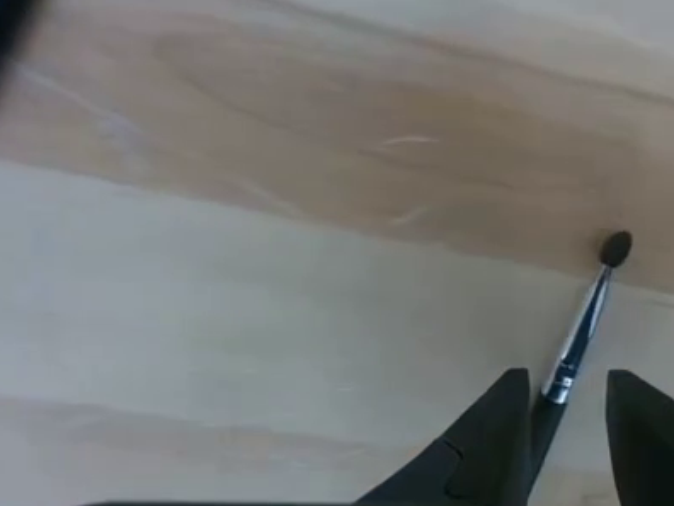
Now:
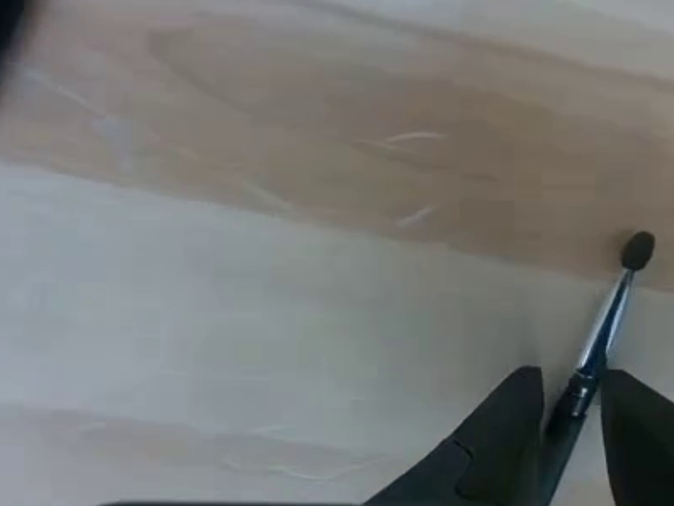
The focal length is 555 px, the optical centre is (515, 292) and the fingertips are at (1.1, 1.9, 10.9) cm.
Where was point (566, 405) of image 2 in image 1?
[549, 394]
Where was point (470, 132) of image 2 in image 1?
[462, 138]
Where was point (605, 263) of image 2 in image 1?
[585, 260]
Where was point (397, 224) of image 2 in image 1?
[391, 223]
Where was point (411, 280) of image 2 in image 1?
[406, 277]
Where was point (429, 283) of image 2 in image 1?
[423, 280]
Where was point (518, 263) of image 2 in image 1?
[506, 261]
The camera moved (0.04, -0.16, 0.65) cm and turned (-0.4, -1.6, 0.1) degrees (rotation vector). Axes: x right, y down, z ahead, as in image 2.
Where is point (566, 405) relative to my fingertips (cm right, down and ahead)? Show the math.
Match in image 1: (549, 394)
Lens distortion: small
Corrected for the turn = (549, 394) rotated by (0.4, 1.6, -0.1) degrees = (565, 390)
Disparity in y = 390 - 405 = -15 px
Pixels from centre = 390 - 292 = 98 px
Depth = (focal length * move down - pixels from centre * move ahead) / disparity = (555 * (-0.16) - 98 * 0.65) / (-15) = (-88.8 - 63.7) / (-15) = -152.5 / (-15) = 10.2 cm
Right of the camera = (x - centre x) * depth / focal length = (566 - 515) * 10.2 / 555 = 0.9 cm
Down from the camera = (y - centre y) * depth / focal length = (405 - 292) * 10.2 / 555 = 2.1 cm
From the fingertips = (right, down, depth) - fingertips = (0.9, 2.1, 10.2) - (1.1, 1.9, 10.9) = (-0.2, 0.2, -0.7) cm
Between the fingers? yes
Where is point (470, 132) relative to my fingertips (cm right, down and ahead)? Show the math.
Match in image 1: (462, 138)
Lens distortion: small
Corrected for the turn = (462, 138) rotated by (0.4, 1.6, -0.1) degrees = (477, 134)
Disparity in x = 477 - 470 = 7 px, too small to triangulate
Estimated depth: about 8.9 cm
Right of the camera = (x - centre x) * depth / focal length = (470 - 515) * 8.9 / 555 = -0.7 cm
Down from the camera = (y - centre y) * depth / focal length = (132 - 292) * 8.9 / 555 = -2.6 cm
From the fingertips = (right, down, depth) - fingertips = (-0.7, -2.6, 8.9) - (1.1, 1.9, 10.9) = (-1.8, -4.5, -2.0) cm
Between the fingers? no
